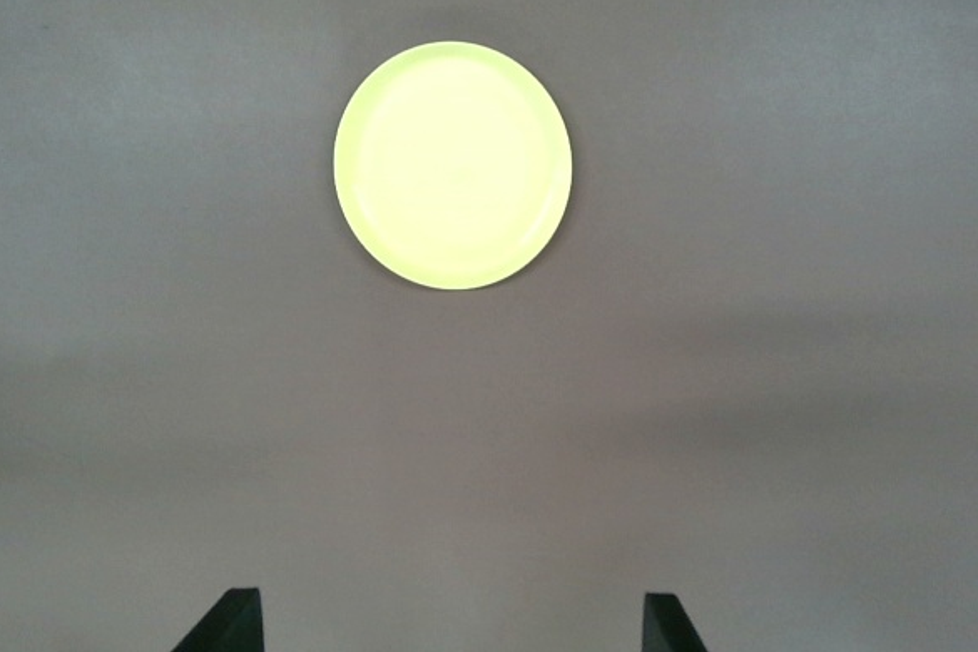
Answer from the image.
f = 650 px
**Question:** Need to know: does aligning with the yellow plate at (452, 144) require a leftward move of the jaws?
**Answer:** Yes

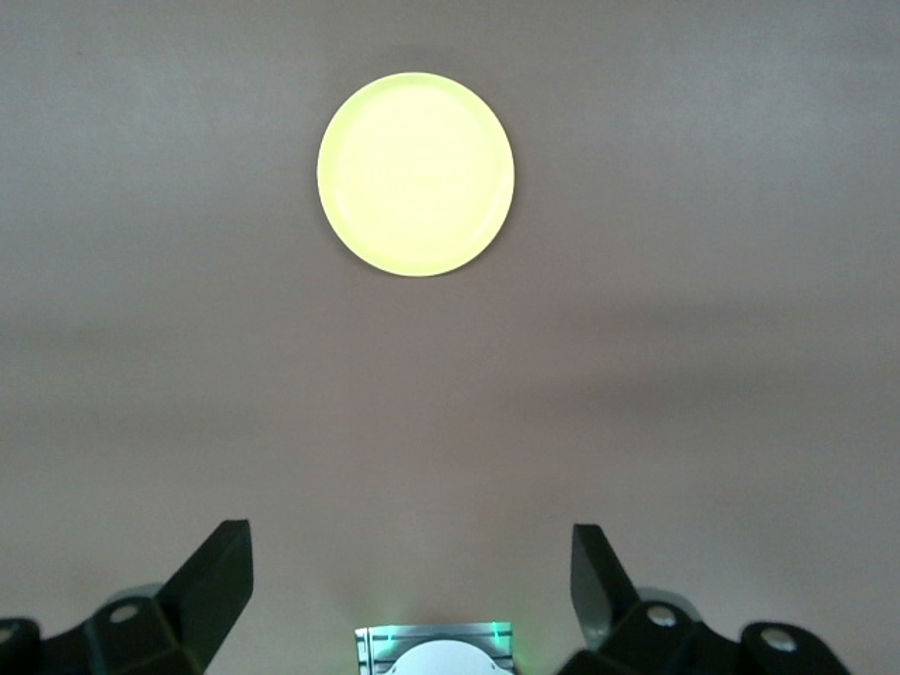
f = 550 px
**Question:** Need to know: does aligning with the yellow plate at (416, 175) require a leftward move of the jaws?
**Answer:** Yes

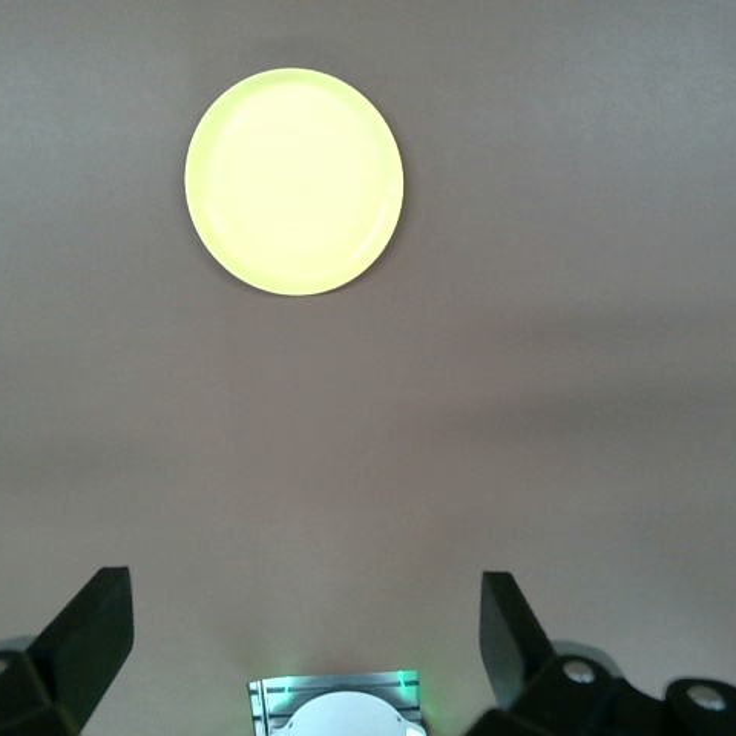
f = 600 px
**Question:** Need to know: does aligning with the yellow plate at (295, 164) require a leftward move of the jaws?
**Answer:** Yes

